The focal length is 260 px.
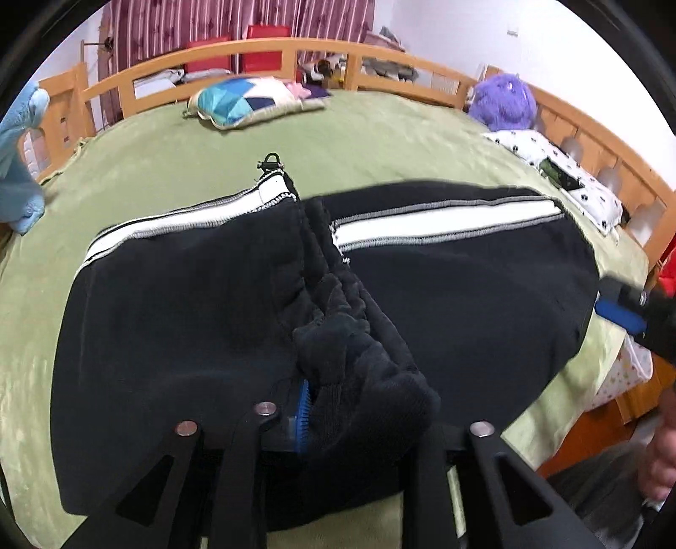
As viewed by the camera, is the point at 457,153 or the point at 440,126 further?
the point at 440,126

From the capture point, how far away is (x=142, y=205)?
0.285m

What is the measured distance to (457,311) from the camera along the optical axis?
18.6 centimetres

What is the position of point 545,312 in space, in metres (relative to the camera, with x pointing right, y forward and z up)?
(0.196, 0.183, -0.017)

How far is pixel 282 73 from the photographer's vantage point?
28.59 inches

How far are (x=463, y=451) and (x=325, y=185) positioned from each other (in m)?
0.341

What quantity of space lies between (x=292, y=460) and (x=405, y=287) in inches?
6.25

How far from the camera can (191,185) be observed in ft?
1.042

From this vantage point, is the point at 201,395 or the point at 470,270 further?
the point at 470,270

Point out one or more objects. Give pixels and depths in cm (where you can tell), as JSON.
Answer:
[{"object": "green blanket", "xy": [170, 161], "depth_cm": 37.3}, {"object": "patterned pillow", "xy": [249, 101], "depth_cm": 45.2}, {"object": "purple plush toy", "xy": [502, 101], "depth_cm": 79.9}, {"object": "wooden-railed bed", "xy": [321, 49]}]

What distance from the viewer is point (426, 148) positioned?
0.515 meters

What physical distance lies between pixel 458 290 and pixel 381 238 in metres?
0.082

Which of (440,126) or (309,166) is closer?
(309,166)

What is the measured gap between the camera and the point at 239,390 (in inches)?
5.03

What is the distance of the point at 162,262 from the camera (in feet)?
0.594

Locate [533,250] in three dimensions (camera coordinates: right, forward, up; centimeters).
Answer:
(26.6, 26.9, 5.8)

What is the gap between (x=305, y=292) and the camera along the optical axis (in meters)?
0.163

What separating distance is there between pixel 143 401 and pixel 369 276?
18.5 centimetres
